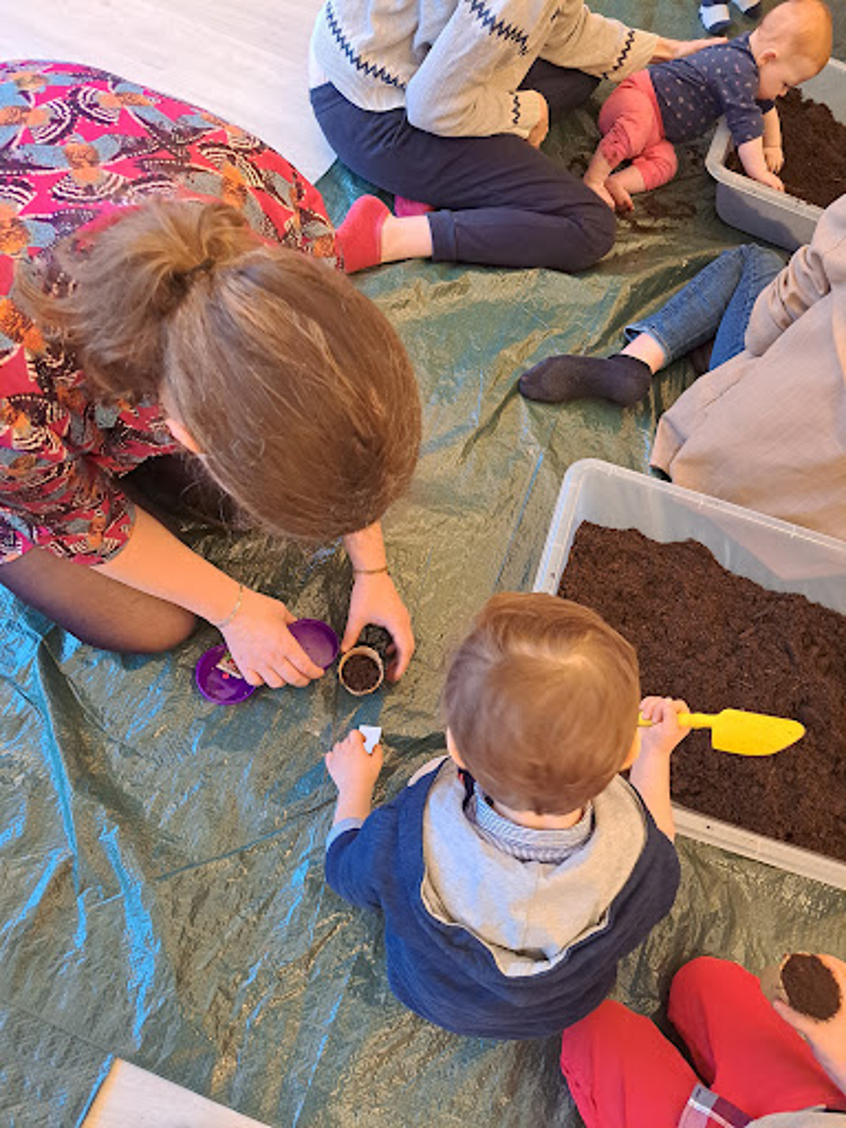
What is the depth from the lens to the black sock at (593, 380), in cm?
148.2
